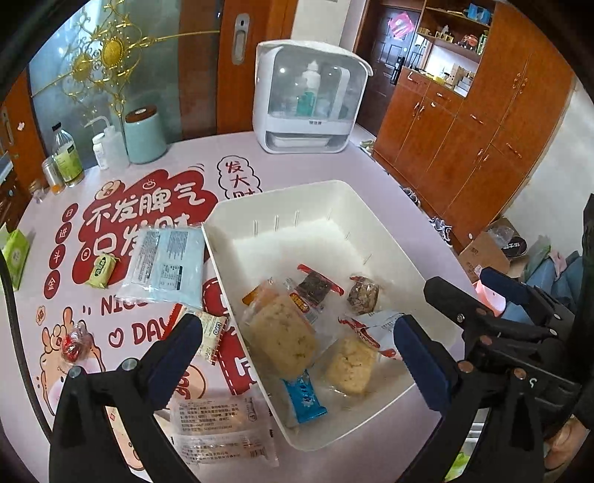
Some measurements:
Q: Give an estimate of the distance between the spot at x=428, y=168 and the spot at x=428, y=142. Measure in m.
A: 0.224 meters
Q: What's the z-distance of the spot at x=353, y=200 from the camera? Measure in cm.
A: 36.4 centimeters
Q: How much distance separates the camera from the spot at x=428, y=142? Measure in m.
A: 1.483 meters
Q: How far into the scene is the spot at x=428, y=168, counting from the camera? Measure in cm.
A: 158.2 centimeters
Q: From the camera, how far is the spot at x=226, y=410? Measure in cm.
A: 19.0 centimeters
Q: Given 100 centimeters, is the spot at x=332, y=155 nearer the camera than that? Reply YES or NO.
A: YES
